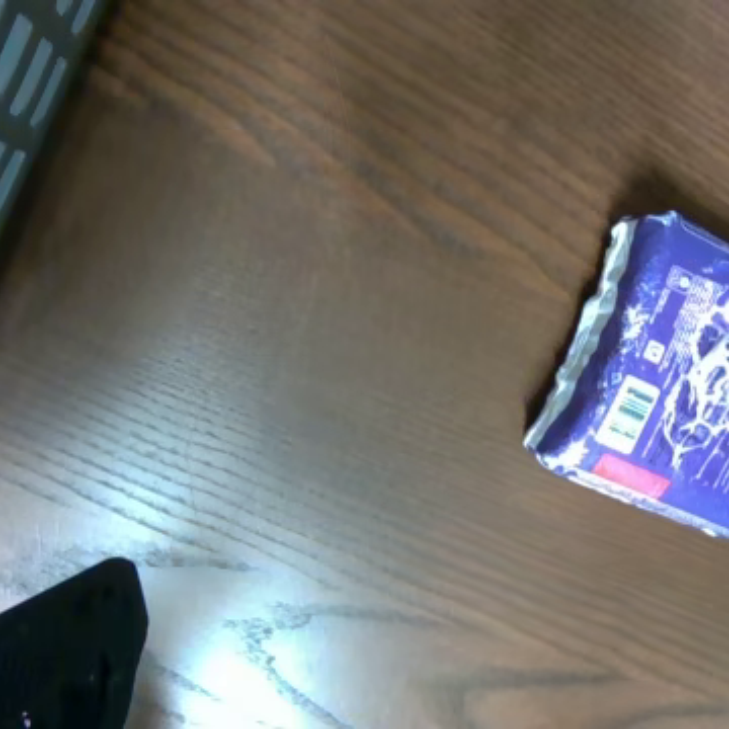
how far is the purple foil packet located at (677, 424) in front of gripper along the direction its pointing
Approx. 18.9 cm
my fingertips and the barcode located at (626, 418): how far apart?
Approx. 21.5 cm
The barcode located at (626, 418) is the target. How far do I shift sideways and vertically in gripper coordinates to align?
7.6 cm to the right, 7.9 cm down
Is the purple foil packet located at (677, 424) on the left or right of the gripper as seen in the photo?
Right
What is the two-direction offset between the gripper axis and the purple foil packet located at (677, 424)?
10.1 cm to the right, 8.5 cm down
